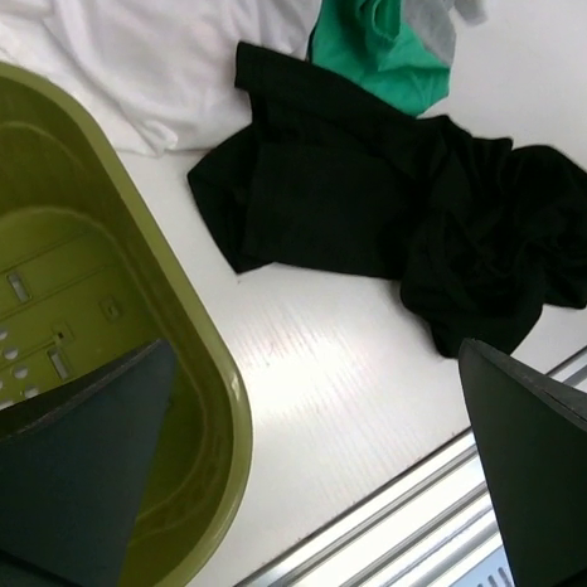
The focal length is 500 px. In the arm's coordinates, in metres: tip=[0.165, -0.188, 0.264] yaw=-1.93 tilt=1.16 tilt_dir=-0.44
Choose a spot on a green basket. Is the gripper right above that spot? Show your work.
Green basket: pixel (47, 268)
Spot straight below the gripper: (260, 396)
Gap right in the image ≈ -0.162 m
Gap up in the image ≈ 0.089 m
Image right, in the arm's axes = (cos(yaw), sin(yaw)) = (cos(-1.93), sin(-1.93)) = (-0.352, -0.936)
Image up, in the arm's axes = (-sin(yaw), cos(yaw)) = (0.936, -0.352)
Move = gap right · image right + gap up · image up = -0.162 · (-0.352, -0.936) + 0.089 · (0.936, -0.352) = (0.140, 0.120) m
Goal = tip + move = (0.165, -0.188) + (0.140, 0.120) = (0.305, -0.068) m
Length of the move = √(0.140² + 0.120²) = 0.184 m
Lined up (within 0.02 m)? 0.184 ≥ 0.02, so no
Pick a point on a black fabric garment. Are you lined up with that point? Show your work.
Black fabric garment: pixel (338, 183)
Spot straight below the gripper: (260, 396)
Gap right in the image ≈ 0.056 m
Gap up in the image ≈ 0.174 m
Image right, in the arm's axes = (cos(yaw), sin(yaw)) = (cos(-1.93), sin(-1.93)) = (-0.352, -0.936)
Image up, in the arm's axes = (-sin(yaw), cos(yaw)) = (0.936, -0.352)
Move = gap right · image right + gap up · image up = 0.056 · (-0.352, -0.936) + 0.174 · (0.936, -0.352) = (0.143, -0.114) m
Goal = tip + move = (0.165, -0.188) + (0.143, -0.114) = (0.308, -0.302) m
Length of the move = √(0.143² + (-0.114)²) = 0.183 m
Lined up (within 0.02 m)? 0.183 ≥ 0.02, so no
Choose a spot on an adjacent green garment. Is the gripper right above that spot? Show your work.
Adjacent green garment: pixel (363, 39)
Spot straight below the gripper: (260, 396)
Gap right in the image ≈ 0.074 m
Gap up in the image ≈ 0.299 m
Image right, in the arm's axes = (cos(yaw), sin(yaw)) = (cos(-1.93), sin(-1.93)) = (-0.352, -0.936)
Image up, in the arm's axes = (-sin(yaw), cos(yaw)) = (0.936, -0.352)
Move = gap right · image right + gap up · image up = 0.074 · (-0.352, -0.936) + 0.299 · (0.936, -0.352) = (0.254, -0.175) m
Goal = tip + move = (0.165, -0.188) + (0.254, -0.175) = (0.419, -0.363) m
Length of the move = √(0.254² + (-0.175)²) = 0.308 m
Lined up (within 0.02 m)? 0.308 ≥ 0.02, so no
